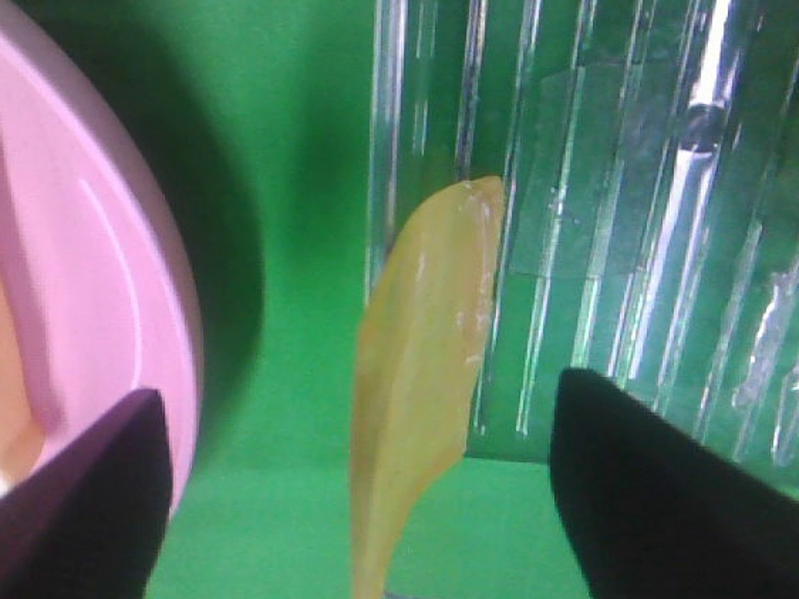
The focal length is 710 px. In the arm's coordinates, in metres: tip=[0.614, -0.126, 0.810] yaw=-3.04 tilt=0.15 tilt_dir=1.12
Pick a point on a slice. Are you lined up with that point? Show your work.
Slice: pixel (424, 329)
Spot straight below the gripper: (362, 252)
Offset right in the image ~ 0.013 m
Offset up in the image ~ 0.002 m
Image right, in the arm's axes = (cos(yaw), sin(yaw)) = (cos(-3.04), sin(-3.04)) = (-0.995, -0.101)
Image up, in the arm's axes = (-sin(yaw), cos(yaw)) = (0.101, -0.995)
Move = offset right * image right + offset up * image up = 0.013 * (-0.995, -0.101) + 0.002 * (0.101, -0.995) = (-0.013, -0.003) m
Target = tip + move = (0.614, -0.126) + (-0.013, -0.003) = (0.601, -0.129) m
Length of the move = sqrt((-0.013)**2 + (-0.003)**2) = 0.013 m
Lined up (within 0.02 m)? 0.013 < 0.02, so yes
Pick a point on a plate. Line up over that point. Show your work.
Plate: pixel (88, 246)
Spot straight below the gripper: (362, 252)
Offset right in the image ~ -0.070 m
Offset up in the image ~ -0.002 m
Image right, in the arm's axes = (cos(yaw), sin(yaw)) = (cos(-3.04), sin(-3.04)) = (-0.995, -0.101)
Image up, in the arm's axes = (-sin(yaw), cos(yaw)) = (0.101, -0.995)
Move = offset right * image right + offset up * image up = -0.070 * (-0.995, -0.101) + (-0.002) * (0.101, -0.995) = (0.069, 0.009) m
Target = tip + move = (0.614, -0.126) + (0.069, 0.009) = (0.683, -0.117) m
Length of the move = sqrt(0.069**2 + 0.009**2) = 0.070 m
Lined up already (within 0.02 m)? 0.070 >= 0.02, so no
